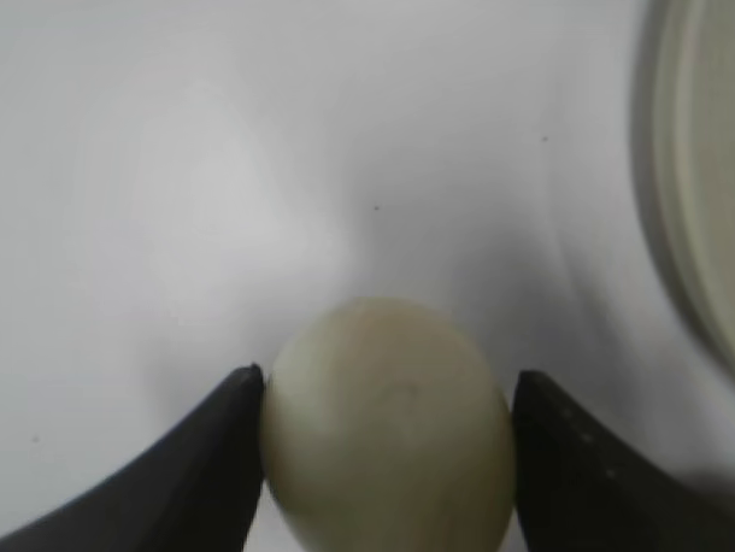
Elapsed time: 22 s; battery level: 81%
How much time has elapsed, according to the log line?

22 s

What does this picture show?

A blurry close-up of a pale, rounded object between two dark gripper fingers, over a light surface with part of another pale, curved object at the right edge.

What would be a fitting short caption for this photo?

Pale rounded object between dark gripper fingers

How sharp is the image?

Blurry and out of focus

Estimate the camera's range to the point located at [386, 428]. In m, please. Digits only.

0.096

